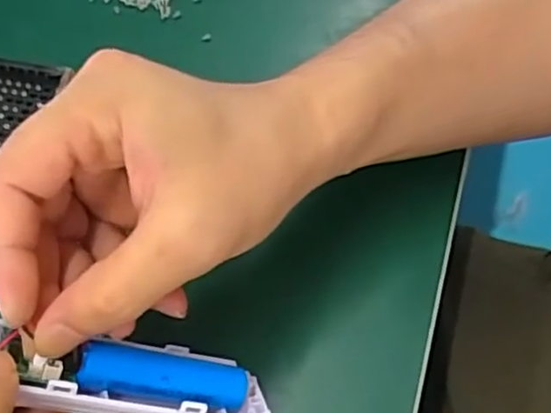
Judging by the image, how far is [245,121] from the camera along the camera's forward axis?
0.23 metres

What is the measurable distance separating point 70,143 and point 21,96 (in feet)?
0.57

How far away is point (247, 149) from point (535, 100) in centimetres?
16.8

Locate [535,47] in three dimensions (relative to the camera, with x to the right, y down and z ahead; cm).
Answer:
(11.4, -6.9, 31.5)

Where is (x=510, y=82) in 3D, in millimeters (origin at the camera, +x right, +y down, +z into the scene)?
(103, -54, 314)

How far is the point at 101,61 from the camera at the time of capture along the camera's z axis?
21.8cm

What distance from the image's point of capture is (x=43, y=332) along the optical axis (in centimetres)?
22.0

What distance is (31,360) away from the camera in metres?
0.22

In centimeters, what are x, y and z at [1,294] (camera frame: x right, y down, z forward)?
(-9.0, 2.9, 21.0)

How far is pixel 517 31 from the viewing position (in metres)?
0.31

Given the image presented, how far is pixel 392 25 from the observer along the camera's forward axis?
0.30 meters

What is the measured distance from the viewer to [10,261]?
21.1 cm

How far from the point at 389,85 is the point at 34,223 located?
14.6cm

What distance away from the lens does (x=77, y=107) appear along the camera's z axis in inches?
8.29

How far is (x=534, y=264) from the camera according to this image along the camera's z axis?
1.678 feet
